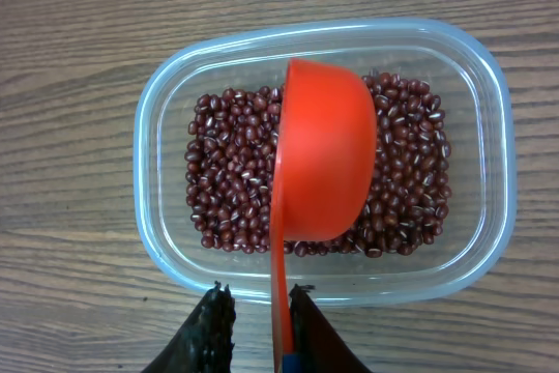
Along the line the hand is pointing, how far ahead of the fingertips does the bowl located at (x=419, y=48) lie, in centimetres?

The bowl located at (x=419, y=48): 8.1 cm.

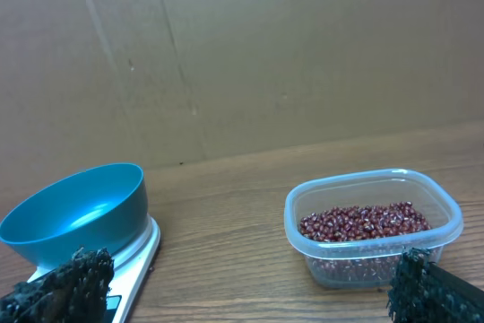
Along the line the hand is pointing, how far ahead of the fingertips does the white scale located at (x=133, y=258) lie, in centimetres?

The white scale located at (x=133, y=258): 20.1 cm.

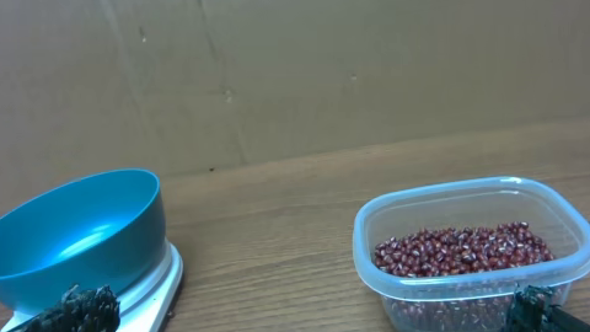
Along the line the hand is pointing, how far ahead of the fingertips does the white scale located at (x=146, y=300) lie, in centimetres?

The white scale located at (x=146, y=300): 20.1 cm.

